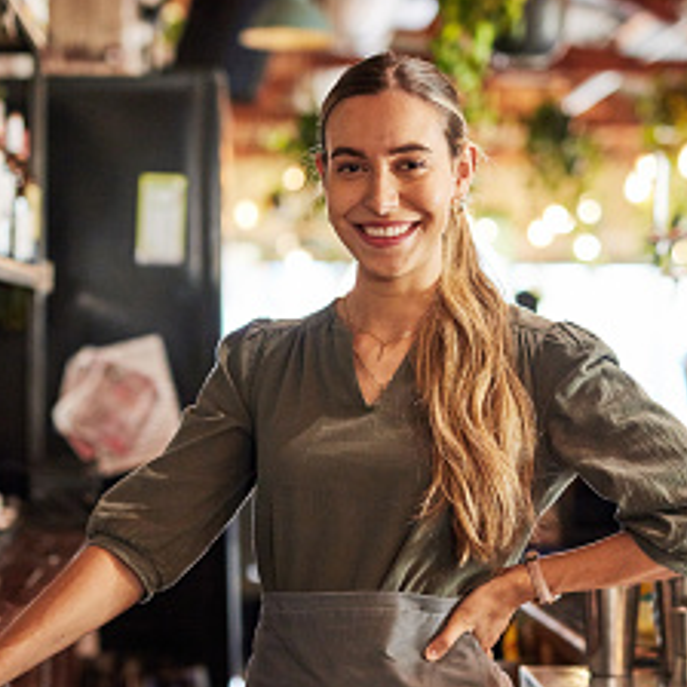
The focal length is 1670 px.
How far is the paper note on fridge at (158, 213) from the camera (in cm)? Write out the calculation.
Endpoints: (163, 172), (160, 266)
Physical size: about 27.7 cm
Apparent size = sqrt((163 - 160)^2 + (266 - 172)^2) = 94 px
Depth = focal length * physical size / apparent size = 1670 * 27.7 / 94 = 492.1 cm
